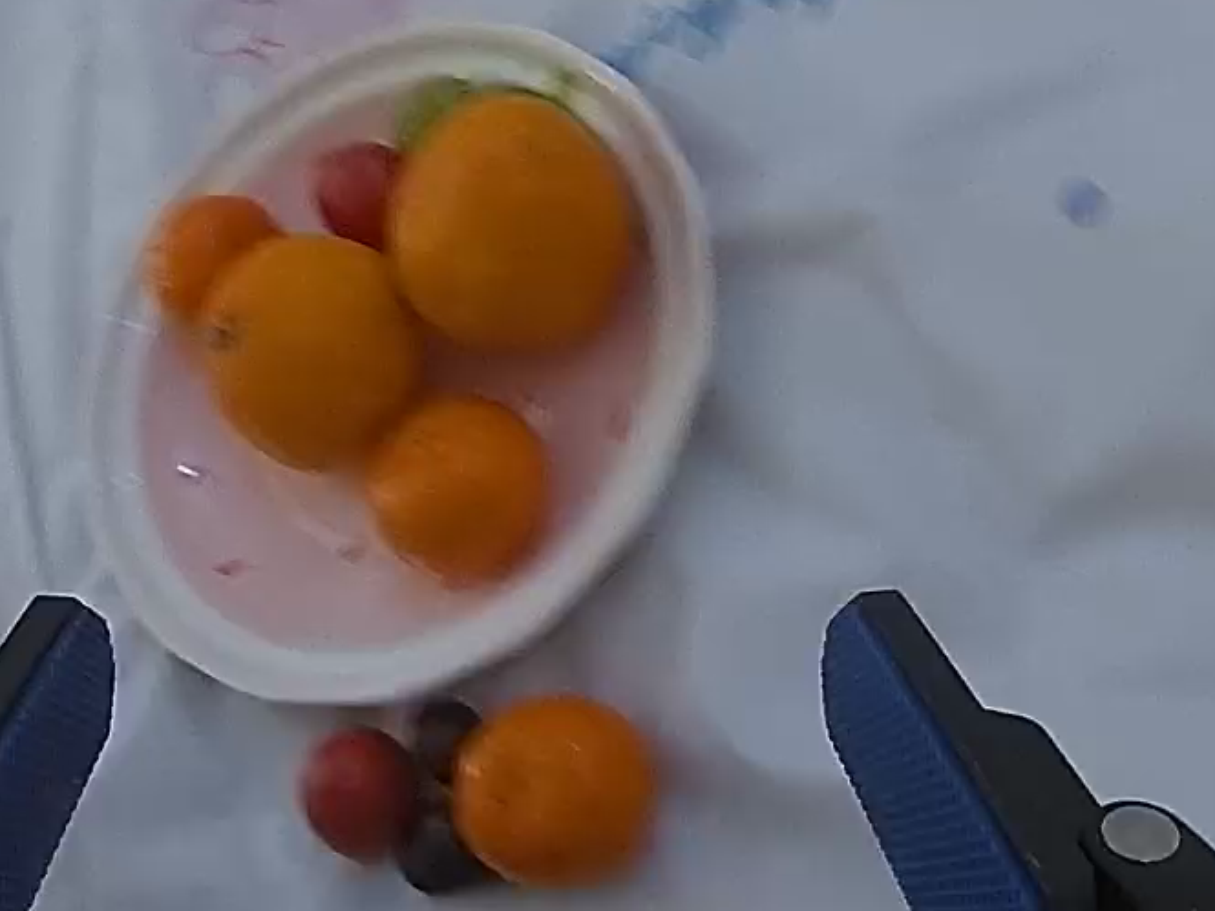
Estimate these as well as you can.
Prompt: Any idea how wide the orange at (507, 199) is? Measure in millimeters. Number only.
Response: 60

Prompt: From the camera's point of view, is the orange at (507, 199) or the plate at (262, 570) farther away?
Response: plate

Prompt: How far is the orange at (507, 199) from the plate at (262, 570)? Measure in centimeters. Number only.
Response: 13.0

